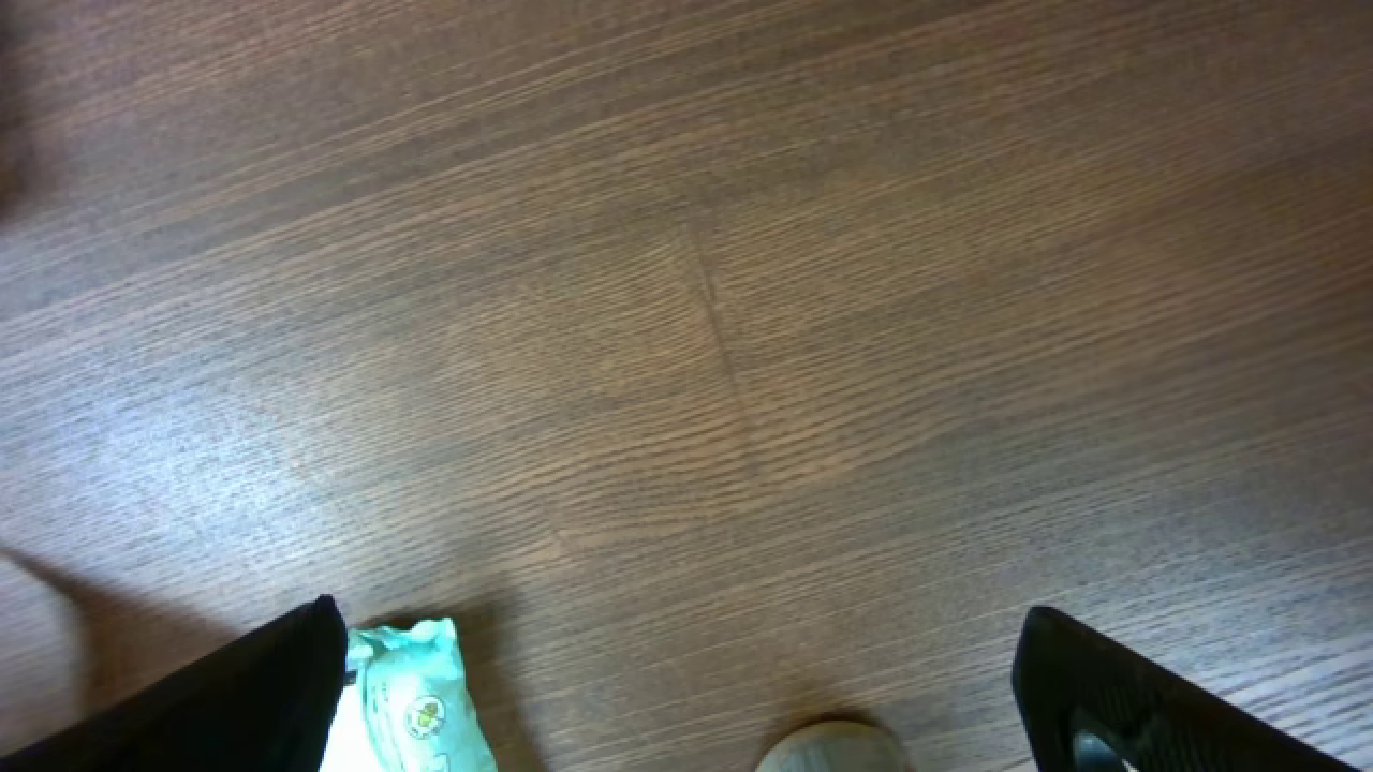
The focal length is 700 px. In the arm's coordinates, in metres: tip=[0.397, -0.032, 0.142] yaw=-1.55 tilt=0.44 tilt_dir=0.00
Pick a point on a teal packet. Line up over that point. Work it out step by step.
Teal packet: at (425, 738)
Spot straight below the gripper: (675, 489)
Gap right in the picture ≈ -0.077 m
Gap up in the picture ≈ -0.074 m
Picture right, in the arm's axes = (cos(yaw), sin(yaw)) = (cos(-1.55), sin(-1.55)) = (0.021, -1.000)
Picture up, in the arm's axes = (-sin(yaw), cos(yaw)) = (1.000, 0.021)
Move = gap right · picture right + gap up · picture up = -0.077 · (0.021, -1.000) + (-0.074) · (1.000, 0.021) = (-0.076, 0.075) m
Target = tip + move = (0.397, -0.032) + (-0.076, 0.075) = (0.321, 0.043) m
Distance to move = √((-0.076)² + 0.075²) = 0.107 m
Lined up to begin with (within 0.02 m)? 0.107 ≥ 0.02, so no
